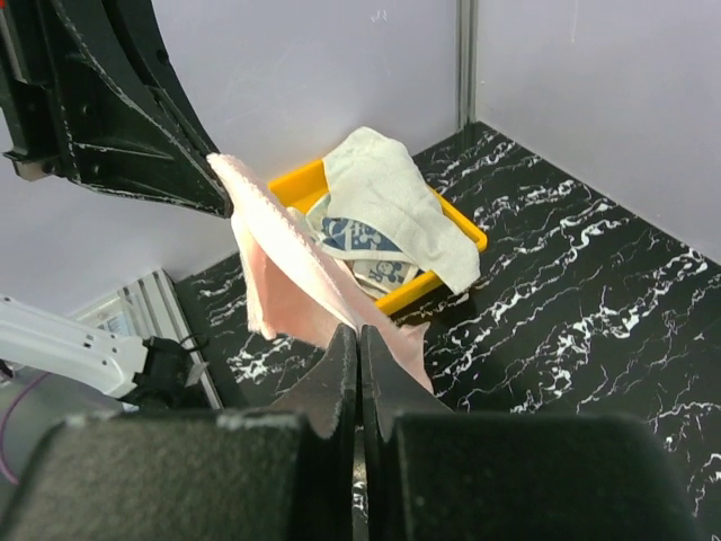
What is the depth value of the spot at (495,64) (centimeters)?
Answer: 85.4 centimeters
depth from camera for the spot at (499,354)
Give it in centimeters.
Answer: 62.8 centimeters
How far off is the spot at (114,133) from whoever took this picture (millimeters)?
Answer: 218 millimeters
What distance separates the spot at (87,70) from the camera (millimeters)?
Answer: 201 millimeters
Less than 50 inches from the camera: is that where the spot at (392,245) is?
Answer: yes
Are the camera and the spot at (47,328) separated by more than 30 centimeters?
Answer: yes
